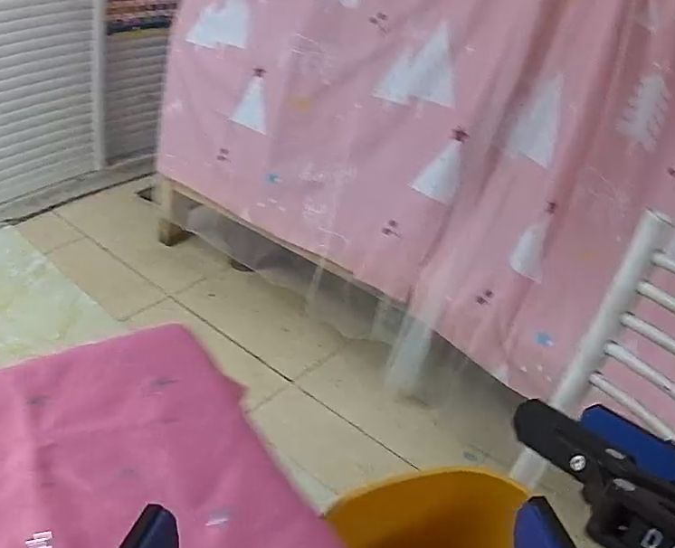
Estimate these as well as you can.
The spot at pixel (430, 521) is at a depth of 0.45 metres.
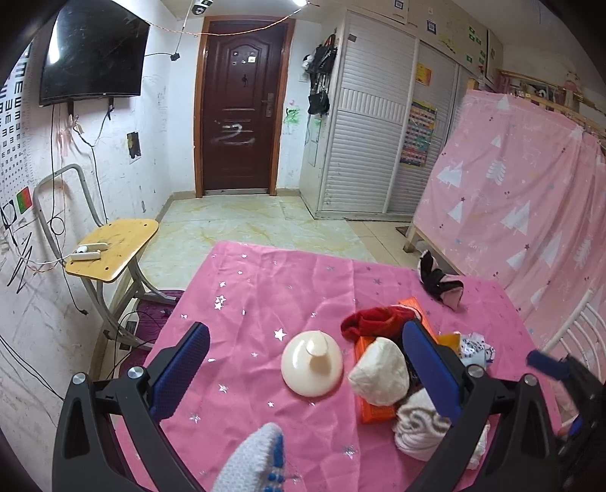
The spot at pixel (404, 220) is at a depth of 2.41 metres.
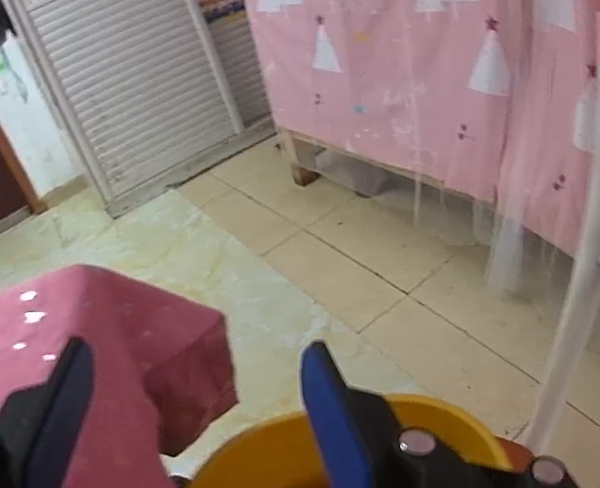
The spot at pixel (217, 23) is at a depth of 2.01 metres.
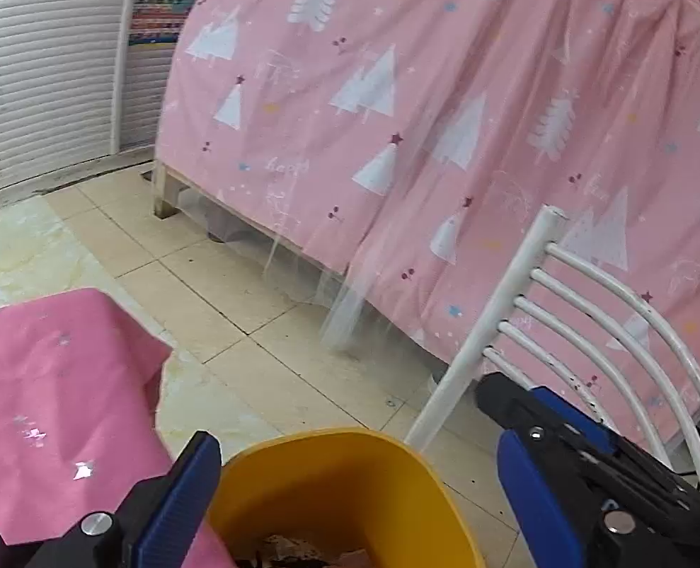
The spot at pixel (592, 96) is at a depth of 0.88 metres.
